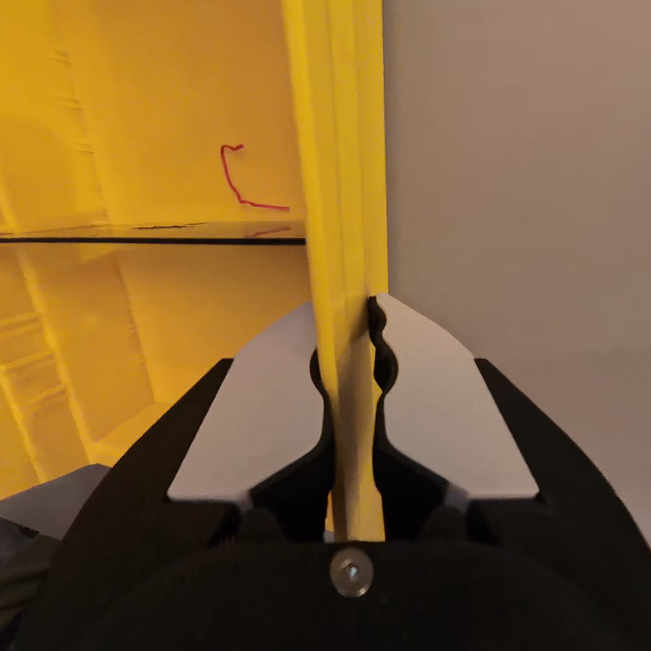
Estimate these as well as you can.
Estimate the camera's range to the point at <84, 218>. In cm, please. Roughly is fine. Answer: 22
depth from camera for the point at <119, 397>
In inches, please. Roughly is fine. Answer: 10
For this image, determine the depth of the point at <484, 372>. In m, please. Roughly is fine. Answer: 0.09
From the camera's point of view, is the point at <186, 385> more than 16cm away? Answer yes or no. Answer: Yes
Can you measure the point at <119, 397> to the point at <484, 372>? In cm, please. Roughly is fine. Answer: 24
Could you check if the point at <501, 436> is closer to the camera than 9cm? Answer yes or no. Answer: Yes
